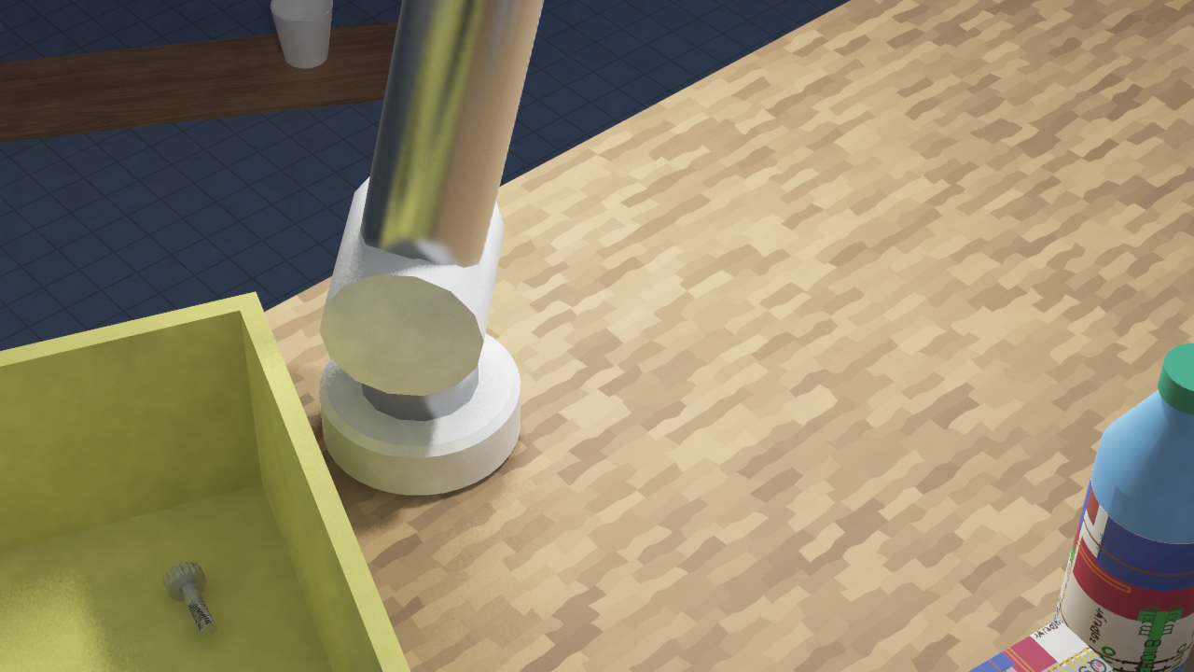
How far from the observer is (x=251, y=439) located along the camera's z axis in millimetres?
1026

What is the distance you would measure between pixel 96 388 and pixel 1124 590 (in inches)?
18.64

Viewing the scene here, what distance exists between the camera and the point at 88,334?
95.5 centimetres

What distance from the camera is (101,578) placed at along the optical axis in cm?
100.1

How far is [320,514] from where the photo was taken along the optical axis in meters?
0.878

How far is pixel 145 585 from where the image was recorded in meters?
0.998

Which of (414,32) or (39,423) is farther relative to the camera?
(39,423)

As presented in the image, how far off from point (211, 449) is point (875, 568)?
329 millimetres

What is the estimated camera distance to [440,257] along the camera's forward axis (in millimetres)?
966

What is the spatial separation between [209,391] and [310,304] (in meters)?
0.166

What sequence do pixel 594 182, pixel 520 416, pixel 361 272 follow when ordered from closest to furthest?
1. pixel 361 272
2. pixel 520 416
3. pixel 594 182

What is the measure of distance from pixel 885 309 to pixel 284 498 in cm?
36.6

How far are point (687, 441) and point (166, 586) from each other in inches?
10.80

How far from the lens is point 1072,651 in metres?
0.889

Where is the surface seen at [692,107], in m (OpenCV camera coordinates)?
(0.059, -0.141, 1.293)

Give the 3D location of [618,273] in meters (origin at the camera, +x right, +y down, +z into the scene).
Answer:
(0.012, -0.035, 1.177)

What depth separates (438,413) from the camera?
1.039 meters

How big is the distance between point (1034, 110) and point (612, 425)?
38.5 cm

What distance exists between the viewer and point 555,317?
3.770ft

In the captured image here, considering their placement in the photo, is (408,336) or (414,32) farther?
(408,336)

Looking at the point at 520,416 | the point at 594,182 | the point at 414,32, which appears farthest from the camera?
the point at 594,182

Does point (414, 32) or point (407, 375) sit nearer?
point (414, 32)

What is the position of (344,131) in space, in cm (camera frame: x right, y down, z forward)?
(-33.1, -26.8, 274.3)
